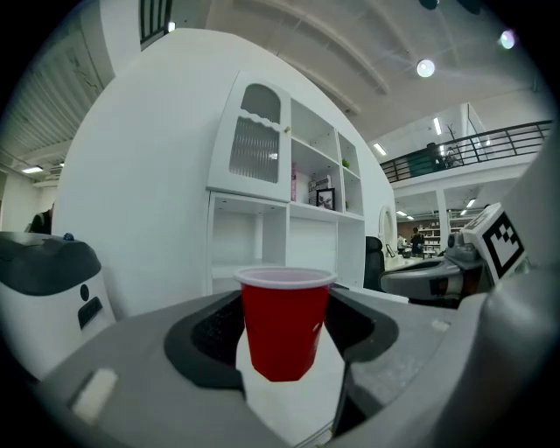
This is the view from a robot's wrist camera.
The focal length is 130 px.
Q1. What is the true 3D distance from the surface at (277, 250) to the surface at (389, 275)?
A1. 415 mm

Q2. Find the distance between the surface at (259, 230) and the camera.
A2. 738 mm

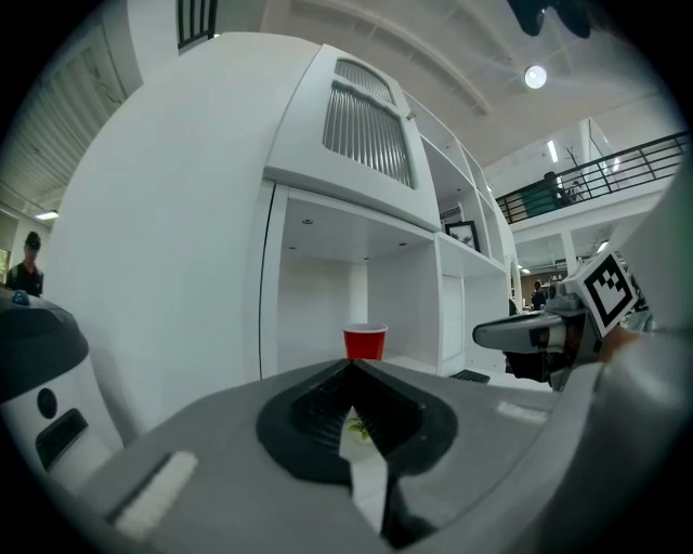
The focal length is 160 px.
Q3. What is the true 3D distance from the surface at (403, 372) to the surface at (339, 211)?
A3. 179 mm

Q4. Find the distance between the surface at (339, 211) and the camera.
A4. 192 mm

